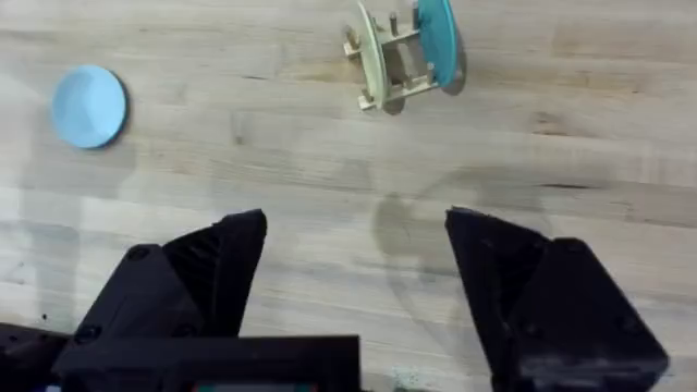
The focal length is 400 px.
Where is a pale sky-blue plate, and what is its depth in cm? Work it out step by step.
Pixel: (88, 106)
Opposite edges: (90, 65), (90, 148)
Span in the image = 148 - 65 = 83 px
Real span ≈ 11.5 cm
Distance = focal length × real span / span in the image = 400 × 11.5 / 83 = 55.4 cm
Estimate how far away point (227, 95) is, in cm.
52.8
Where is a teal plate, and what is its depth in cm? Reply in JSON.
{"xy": [436, 41], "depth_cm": 42.1}
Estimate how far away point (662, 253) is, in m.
0.443
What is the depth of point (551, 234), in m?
0.463
